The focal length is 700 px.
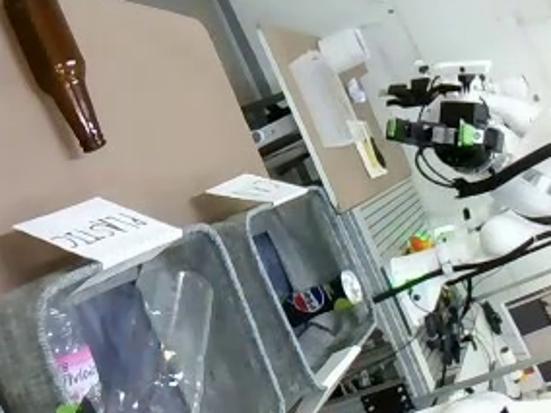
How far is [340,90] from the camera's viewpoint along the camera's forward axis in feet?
8.10

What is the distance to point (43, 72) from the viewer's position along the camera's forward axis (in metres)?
0.62

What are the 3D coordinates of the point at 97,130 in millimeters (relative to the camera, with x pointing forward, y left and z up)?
(645, 167, 73)

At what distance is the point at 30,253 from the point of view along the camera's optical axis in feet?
1.73

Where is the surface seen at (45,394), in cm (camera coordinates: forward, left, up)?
(40.8, 14.3, -11.5)

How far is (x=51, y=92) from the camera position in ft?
2.06

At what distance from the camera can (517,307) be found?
123.37 inches

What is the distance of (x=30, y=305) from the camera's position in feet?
1.40

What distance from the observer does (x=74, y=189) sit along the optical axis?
0.62 metres

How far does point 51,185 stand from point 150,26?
40.8 centimetres

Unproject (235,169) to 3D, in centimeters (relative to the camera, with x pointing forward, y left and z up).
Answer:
(97.3, 5.5, 5.2)

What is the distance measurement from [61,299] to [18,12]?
0.31 metres

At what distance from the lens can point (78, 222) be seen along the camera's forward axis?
1.748 feet

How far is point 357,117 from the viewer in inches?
99.98
